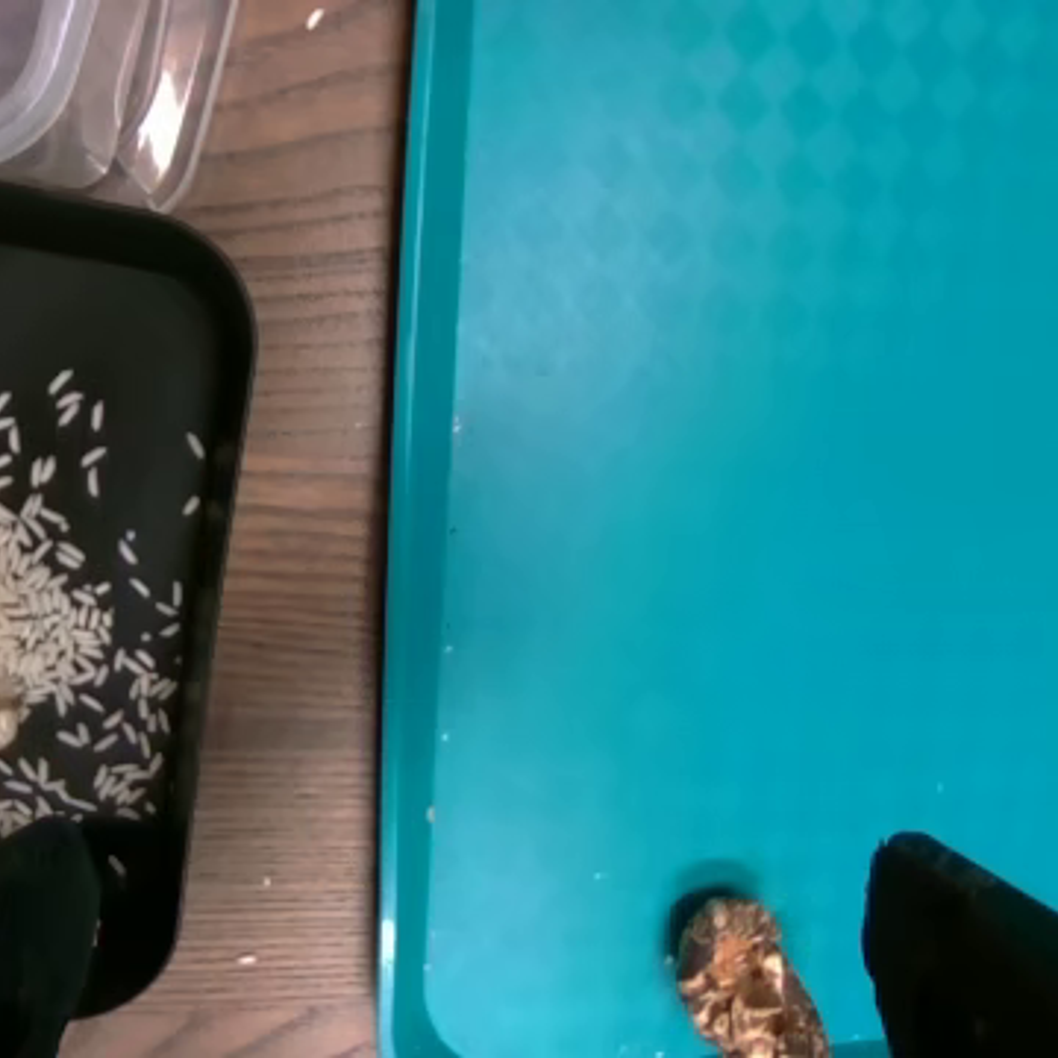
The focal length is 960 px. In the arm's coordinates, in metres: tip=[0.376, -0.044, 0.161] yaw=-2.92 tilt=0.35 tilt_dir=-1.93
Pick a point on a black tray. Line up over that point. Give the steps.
Black tray: at (16, 283)
Spot straight below the gripper: (358, 555)
Offset right in the image ~ -0.080 m
Offset up in the image ~ 0.069 m
Image right, in the arm's axes = (cos(yaw), sin(yaw)) = (cos(-2.92), sin(-2.92)) = (-0.976, -0.220)
Image up, in the arm's axes = (-sin(yaw), cos(yaw)) = (0.220, -0.976)
Move = offset right * image right + offset up * image up = -0.080 * (-0.976, -0.220) + 0.069 * (0.220, -0.976) = (0.093, -0.050) m
Goal = tip + move = (0.376, -0.044) + (0.093, -0.050) = (0.469, -0.094) m
Length of the move = sqrt(0.093**2 + (-0.050)**2) = 0.106 m
Lined up already (within 0.02 m)? 0.106 >= 0.02, so no
